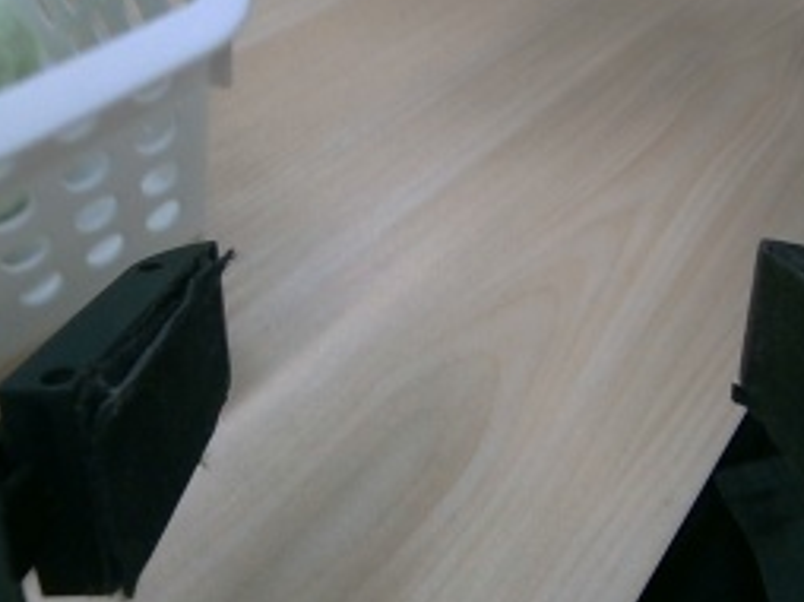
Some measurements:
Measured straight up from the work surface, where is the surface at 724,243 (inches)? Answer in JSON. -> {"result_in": 0.0}
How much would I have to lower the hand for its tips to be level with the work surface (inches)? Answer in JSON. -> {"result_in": 2.8}
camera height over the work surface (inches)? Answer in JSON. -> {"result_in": 6.4}
